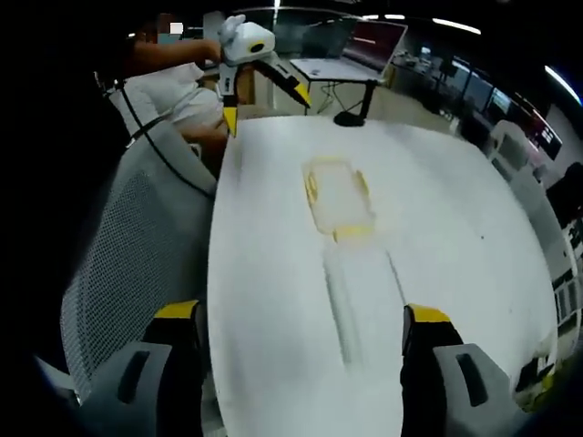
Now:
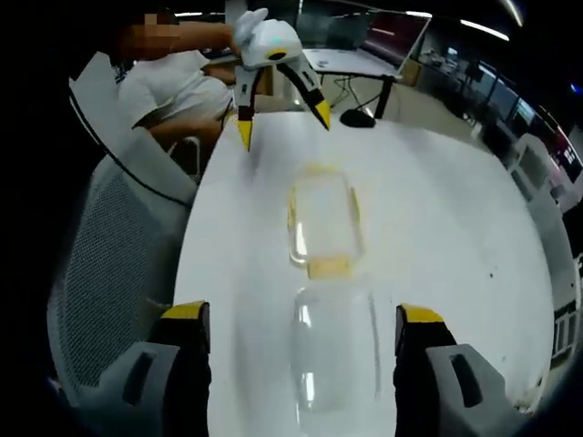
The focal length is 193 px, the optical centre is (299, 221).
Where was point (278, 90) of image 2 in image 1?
[262, 98]
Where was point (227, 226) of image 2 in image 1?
[253, 209]
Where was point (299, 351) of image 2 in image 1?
[339, 308]
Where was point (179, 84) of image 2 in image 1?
[177, 94]
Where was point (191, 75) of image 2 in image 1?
[188, 86]
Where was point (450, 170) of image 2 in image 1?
[433, 156]
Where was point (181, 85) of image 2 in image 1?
[179, 95]
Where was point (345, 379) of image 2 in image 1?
[384, 329]
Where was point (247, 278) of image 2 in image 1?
[280, 249]
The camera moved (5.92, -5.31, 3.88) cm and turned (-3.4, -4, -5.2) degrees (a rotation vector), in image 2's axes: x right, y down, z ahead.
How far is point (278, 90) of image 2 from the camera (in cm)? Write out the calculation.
Same point in image 1: (262, 98)
Lens distortion: too large to triangulate
Estimated depth ≈ 180.6 cm
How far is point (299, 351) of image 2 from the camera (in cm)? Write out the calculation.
Same point in image 1: (339, 308)
Lens distortion: too large to triangulate
Estimated depth ≈ 19.8 cm
